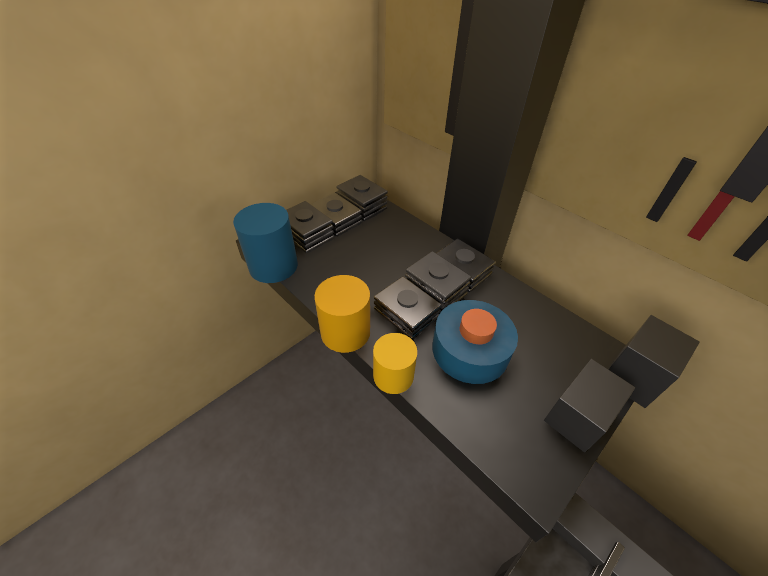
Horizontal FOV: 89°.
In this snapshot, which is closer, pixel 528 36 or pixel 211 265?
pixel 528 36

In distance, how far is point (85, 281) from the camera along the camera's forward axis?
1.37 metres

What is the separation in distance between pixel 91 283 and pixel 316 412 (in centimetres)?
125.2

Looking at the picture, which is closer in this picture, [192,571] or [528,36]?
[528,36]

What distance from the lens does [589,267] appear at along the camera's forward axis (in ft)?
4.87

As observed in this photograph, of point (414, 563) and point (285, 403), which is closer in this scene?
point (414, 563)

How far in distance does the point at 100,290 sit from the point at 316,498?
1.31 meters

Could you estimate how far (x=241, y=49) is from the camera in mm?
1316

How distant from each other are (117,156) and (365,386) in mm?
1627

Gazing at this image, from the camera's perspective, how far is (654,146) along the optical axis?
43.56 inches

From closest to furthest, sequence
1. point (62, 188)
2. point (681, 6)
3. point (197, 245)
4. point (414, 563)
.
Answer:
point (681, 6) → point (62, 188) → point (197, 245) → point (414, 563)

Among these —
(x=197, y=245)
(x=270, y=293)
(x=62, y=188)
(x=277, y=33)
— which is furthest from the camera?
(x=270, y=293)

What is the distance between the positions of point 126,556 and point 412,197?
2.11m

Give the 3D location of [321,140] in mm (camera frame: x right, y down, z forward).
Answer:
(-282, -665, 1757)

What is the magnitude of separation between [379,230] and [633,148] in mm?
905

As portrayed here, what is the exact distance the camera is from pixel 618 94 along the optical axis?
1.11 metres

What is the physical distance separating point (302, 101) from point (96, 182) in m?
0.80

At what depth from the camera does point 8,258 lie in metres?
1.18

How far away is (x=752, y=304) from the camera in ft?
3.79

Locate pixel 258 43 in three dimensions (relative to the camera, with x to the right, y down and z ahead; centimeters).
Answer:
(-43.3, -84.3, 134.4)

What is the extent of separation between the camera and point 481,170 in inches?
52.75

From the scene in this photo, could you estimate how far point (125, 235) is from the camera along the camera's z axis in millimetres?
1379

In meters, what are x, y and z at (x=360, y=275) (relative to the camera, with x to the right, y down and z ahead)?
(-0.087, -0.046, 1.438)
